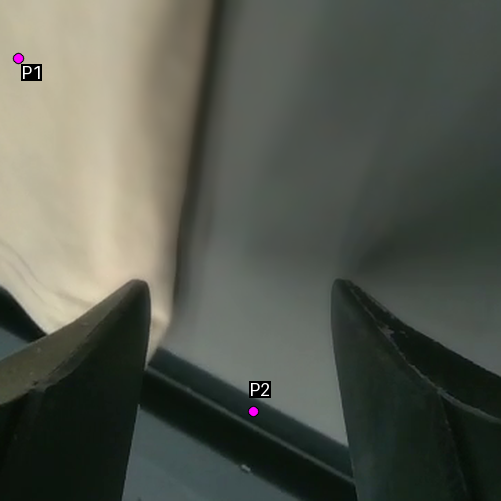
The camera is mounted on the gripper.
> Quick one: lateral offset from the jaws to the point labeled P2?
Right: 4 mm.
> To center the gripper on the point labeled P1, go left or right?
Left.
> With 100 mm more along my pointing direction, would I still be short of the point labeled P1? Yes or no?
No.
